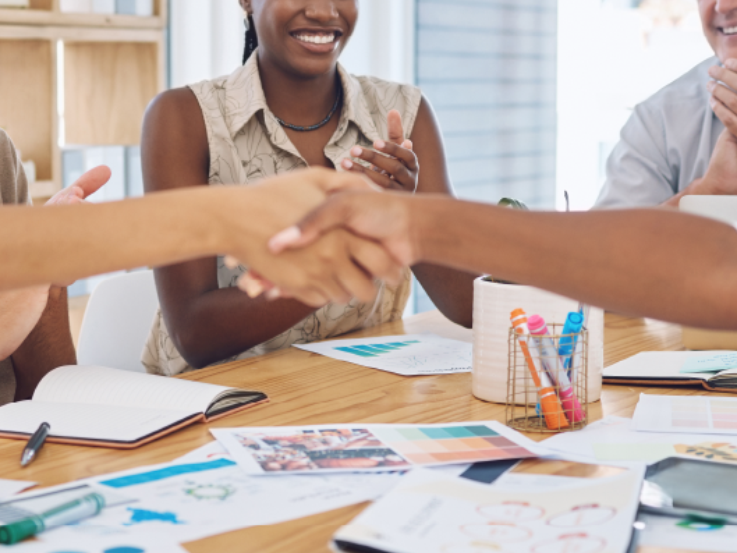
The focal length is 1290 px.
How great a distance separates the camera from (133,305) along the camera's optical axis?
2397 millimetres

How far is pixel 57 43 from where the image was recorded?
3.29 metres

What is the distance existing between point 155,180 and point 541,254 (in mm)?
1275

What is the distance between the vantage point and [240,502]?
1.25m

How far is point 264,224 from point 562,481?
411 millimetres

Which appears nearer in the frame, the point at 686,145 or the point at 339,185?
the point at 339,185

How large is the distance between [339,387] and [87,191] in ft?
1.52

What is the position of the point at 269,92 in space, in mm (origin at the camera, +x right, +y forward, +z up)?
(-198, 2567, 367)

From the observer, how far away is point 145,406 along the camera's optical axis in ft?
5.26

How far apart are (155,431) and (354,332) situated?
0.84 meters

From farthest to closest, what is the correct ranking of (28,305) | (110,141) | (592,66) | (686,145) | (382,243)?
(592,66) > (110,141) > (686,145) > (28,305) > (382,243)

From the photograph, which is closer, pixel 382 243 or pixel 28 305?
pixel 382 243

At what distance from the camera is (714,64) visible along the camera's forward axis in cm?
296

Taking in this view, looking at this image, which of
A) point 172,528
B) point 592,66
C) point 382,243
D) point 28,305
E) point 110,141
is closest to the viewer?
point 172,528

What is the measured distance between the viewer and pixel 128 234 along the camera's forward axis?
1258 millimetres

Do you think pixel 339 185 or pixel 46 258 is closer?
pixel 46 258

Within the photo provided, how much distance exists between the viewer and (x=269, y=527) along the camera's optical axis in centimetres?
118

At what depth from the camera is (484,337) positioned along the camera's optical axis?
5.58ft

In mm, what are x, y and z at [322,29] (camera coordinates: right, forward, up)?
(-91, 2526, 483)

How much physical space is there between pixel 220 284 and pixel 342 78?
0.52 metres

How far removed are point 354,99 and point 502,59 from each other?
1.95 m

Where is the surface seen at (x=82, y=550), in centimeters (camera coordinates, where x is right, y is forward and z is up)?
(-24, 109, -23)

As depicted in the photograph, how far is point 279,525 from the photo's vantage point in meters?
1.19
